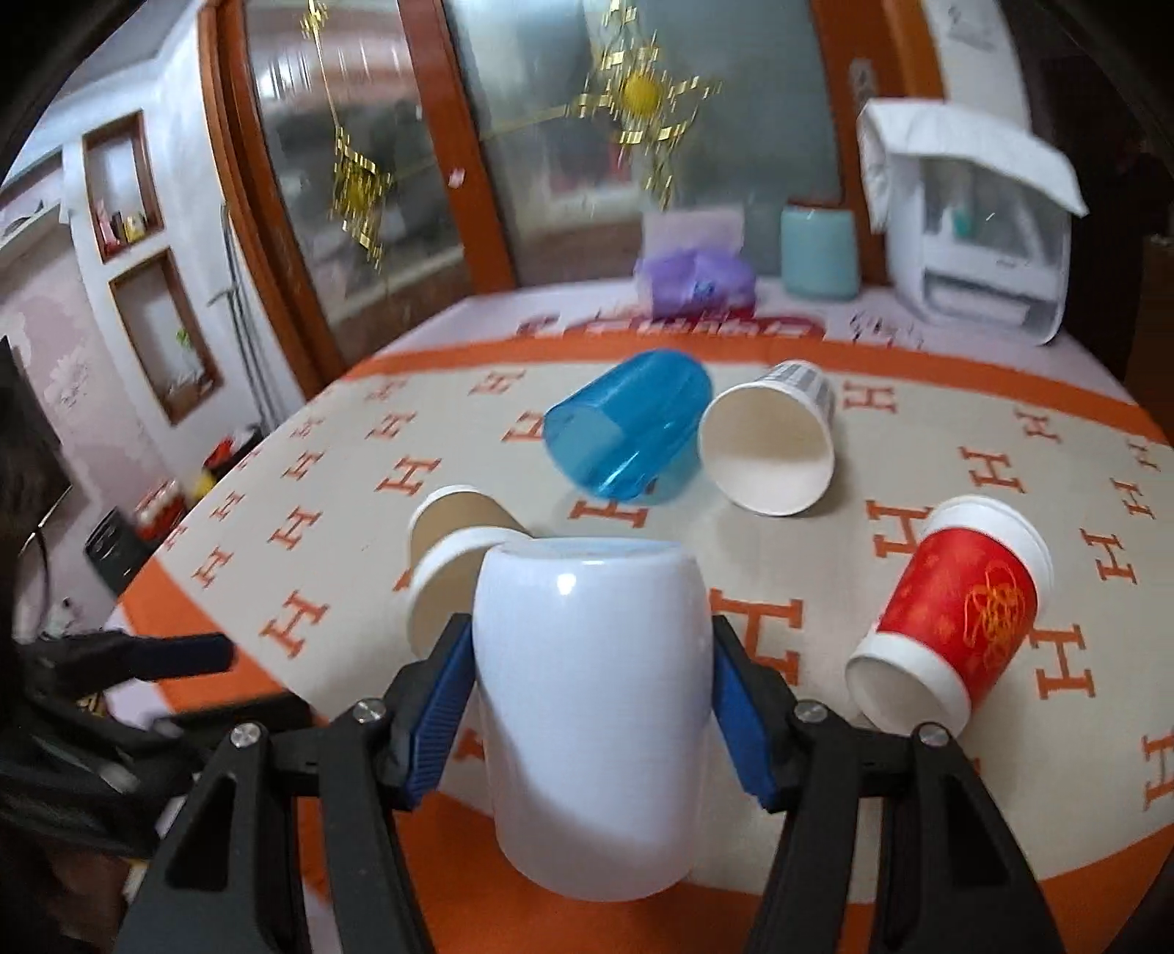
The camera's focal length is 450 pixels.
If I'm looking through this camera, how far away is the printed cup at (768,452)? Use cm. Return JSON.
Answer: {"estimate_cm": 22.0}
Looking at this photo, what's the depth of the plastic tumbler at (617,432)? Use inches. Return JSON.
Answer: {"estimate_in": 8.9}
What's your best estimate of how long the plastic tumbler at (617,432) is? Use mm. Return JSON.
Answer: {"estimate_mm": 110}
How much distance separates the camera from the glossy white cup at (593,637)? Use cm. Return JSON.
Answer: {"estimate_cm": 8.6}
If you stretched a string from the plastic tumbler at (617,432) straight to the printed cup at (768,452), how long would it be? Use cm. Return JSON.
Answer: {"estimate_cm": 8.0}
